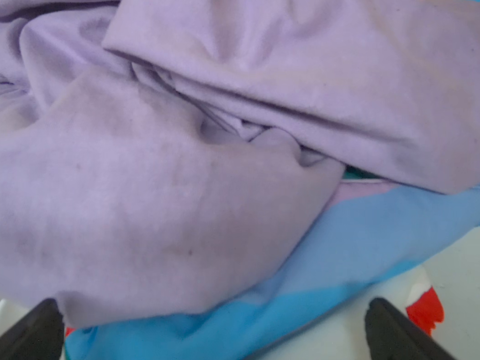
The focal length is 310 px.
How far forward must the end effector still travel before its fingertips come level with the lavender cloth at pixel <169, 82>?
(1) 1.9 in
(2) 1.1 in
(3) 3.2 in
(3) 3.2 in
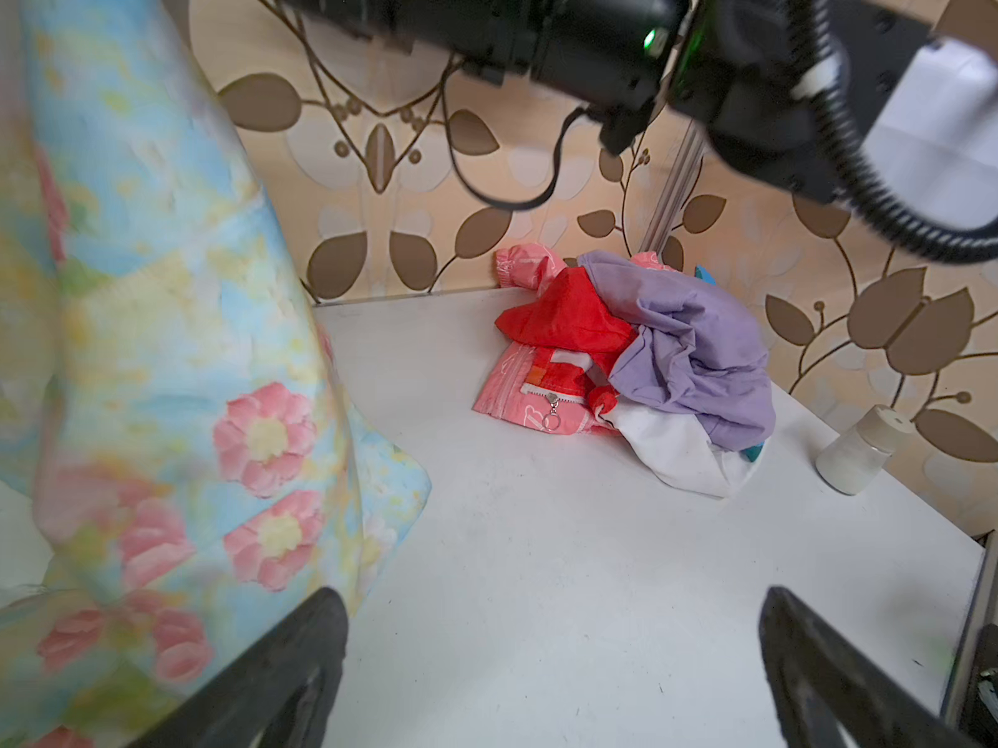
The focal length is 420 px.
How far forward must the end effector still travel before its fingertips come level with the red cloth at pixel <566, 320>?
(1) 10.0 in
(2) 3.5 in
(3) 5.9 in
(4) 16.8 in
(4) 16.8 in
